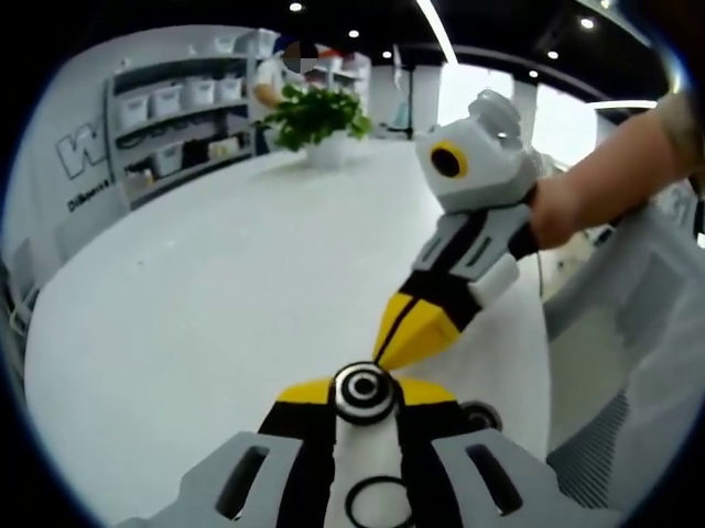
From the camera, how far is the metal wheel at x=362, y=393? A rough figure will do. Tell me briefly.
Roughly 0.14 m from the viewpoint.

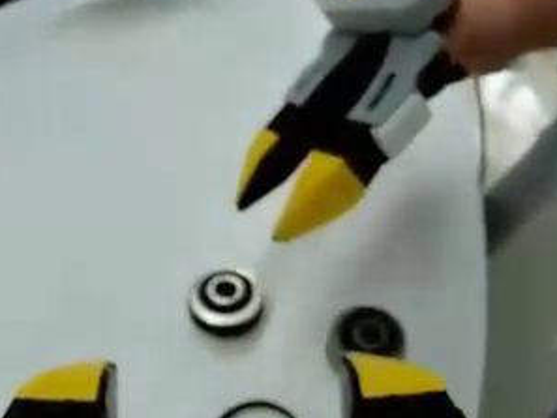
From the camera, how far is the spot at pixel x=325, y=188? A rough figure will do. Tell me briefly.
Roughly 0.19 m from the viewpoint.

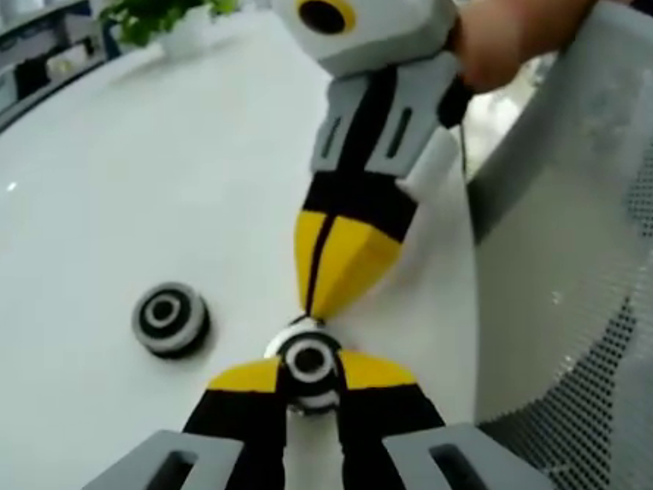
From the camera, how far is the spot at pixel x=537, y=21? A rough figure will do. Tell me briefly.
Roughly 0.12 m from the viewpoint.

